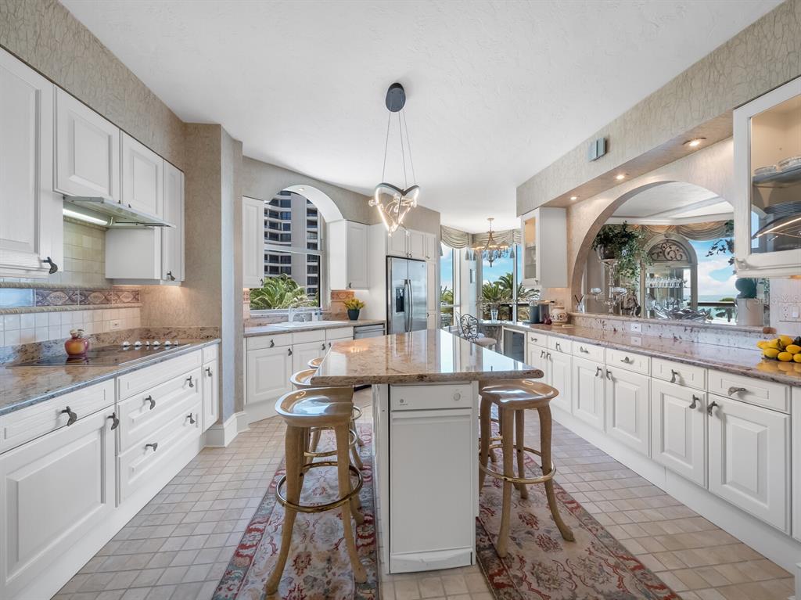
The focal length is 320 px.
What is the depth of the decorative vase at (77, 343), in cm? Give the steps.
Opposite edges: (76, 329), (76, 357)
True size ≈ 18.4 cm
Apparent size = 357 − 329 = 28 px
Distance from the camera = focal length × true size / apparent size = 320 × 18.4 / 28 = 210.3 cm
